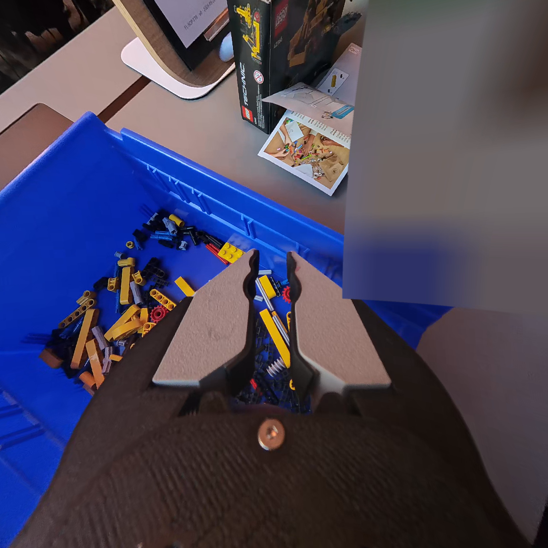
[request] What is the direct line distance between the leaflet near x=308, y=151 and the wooden stand near x=166, y=59? Round it.
[reply] Around 0.16 metres
[request] What is the direct line distance between the blue bin near x=89, y=183 and the black Lego box near x=267, y=59? Round it.
[reply] Around 0.19 metres
[request] What is the direct line distance between the point at x=122, y=132 and the point at x=364, y=307? Round it.
[reply] Around 0.20 metres
[request] What is the direct line distance between the point at x=68, y=429 and the point at x=273, y=342? Round it.
[reply] Around 0.16 metres
[request] What is the direct line distance between the point at x=29, y=78 and the point at x=193, y=246? Round it.
[reply] Around 0.39 metres
[request] Compute the depth of the leaflet near x=308, y=151 in camera coordinates. Round it.
[reply] Around 0.26 metres
[request] quick q: the black Lego box near x=267, y=59 under 0.4 metres from the cam?
[reply] Yes
[request] The wooden stand near x=166, y=59 or the point at x=364, y=307, farther from camera?
[reply] The wooden stand near x=166, y=59
